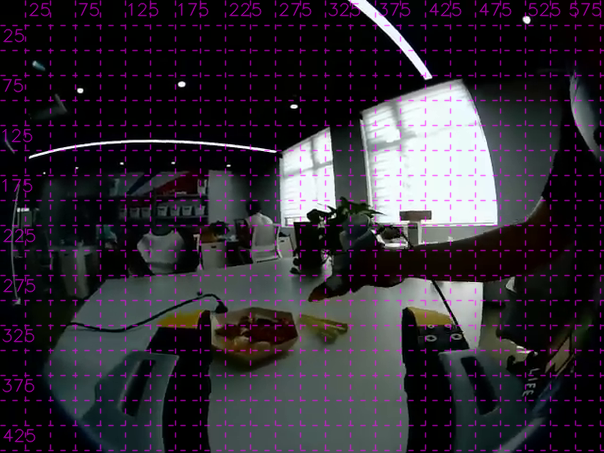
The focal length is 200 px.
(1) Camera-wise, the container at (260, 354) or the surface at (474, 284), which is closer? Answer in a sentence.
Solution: Comparing the container at (260, 354) with the surface at (474, 284), the nearer to the camera is the container at (260, 354).
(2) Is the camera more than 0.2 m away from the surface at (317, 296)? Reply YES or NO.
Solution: YES
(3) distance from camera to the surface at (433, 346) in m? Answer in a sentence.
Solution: Along the camera's viewing axis, the surface at (433, 346) is 0.063 m out.
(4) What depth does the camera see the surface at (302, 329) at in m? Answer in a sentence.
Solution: Seen from the camera, the surface at (302, 329) lies at a depth of 0.415 m.
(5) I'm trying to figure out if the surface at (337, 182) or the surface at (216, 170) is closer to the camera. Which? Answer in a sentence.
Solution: For the surface at (337, 182) versus the surface at (216, 170), closer to the camera is the surface at (337, 182).
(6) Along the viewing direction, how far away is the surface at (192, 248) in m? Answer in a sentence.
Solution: The camera sees the surface at (192, 248) at a depth of 1.041 m.
